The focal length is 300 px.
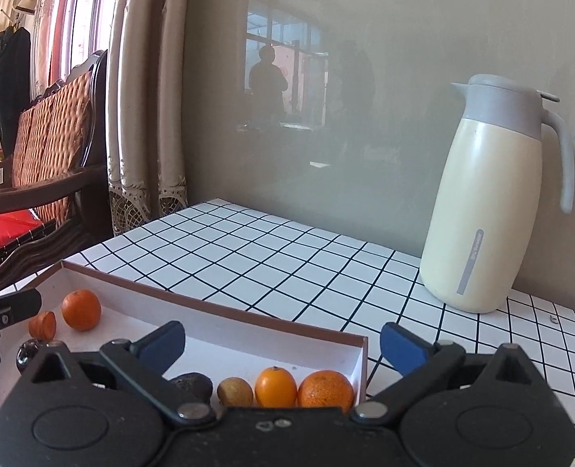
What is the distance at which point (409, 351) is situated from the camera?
0.100 meters

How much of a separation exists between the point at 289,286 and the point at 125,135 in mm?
484

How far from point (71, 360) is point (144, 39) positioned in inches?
26.24

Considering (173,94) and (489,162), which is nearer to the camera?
(489,162)

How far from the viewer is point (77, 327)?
0.770ft

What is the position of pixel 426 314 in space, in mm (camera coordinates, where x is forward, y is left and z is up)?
(314, -161, -92)

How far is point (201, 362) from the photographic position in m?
0.232

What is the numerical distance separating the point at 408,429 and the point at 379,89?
471 millimetres

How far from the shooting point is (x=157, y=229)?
0.482 meters

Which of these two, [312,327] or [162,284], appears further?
[162,284]

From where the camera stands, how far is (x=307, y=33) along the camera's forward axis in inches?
17.51

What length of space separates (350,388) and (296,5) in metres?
0.580

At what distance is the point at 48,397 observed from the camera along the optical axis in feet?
0.147

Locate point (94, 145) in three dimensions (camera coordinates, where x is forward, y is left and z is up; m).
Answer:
(0.651, 0.503, 0.240)

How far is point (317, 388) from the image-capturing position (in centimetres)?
18.5

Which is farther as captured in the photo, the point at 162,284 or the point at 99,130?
the point at 99,130

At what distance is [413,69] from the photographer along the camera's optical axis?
378 mm

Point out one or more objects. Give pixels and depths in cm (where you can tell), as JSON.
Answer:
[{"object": "kiwi", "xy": [234, 391], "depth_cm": 18.0}, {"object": "dark round fruit", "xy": [28, 352]}, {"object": "grey lid", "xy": [504, 105], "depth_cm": 23.5}, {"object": "dark avocado", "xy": [192, 384], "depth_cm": 18.2}, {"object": "larger orange", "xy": [325, 389], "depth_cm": 18.3}]
